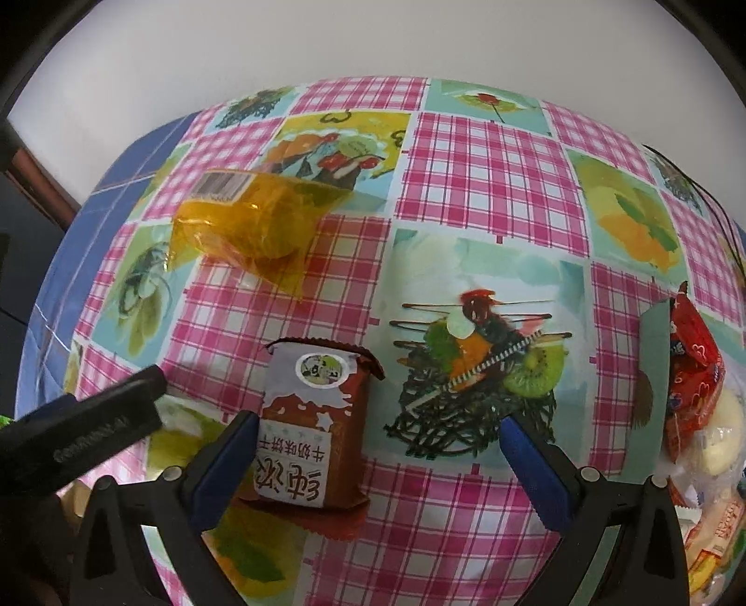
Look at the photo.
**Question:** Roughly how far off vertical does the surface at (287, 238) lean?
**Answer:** ~14°.

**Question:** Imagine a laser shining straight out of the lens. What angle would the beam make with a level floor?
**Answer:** ~67°.

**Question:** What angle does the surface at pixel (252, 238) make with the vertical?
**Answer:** ~26°.

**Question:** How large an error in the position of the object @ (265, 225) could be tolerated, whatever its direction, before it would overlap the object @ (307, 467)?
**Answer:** ~3.4 cm.

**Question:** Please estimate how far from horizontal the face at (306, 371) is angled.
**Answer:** ~6°.

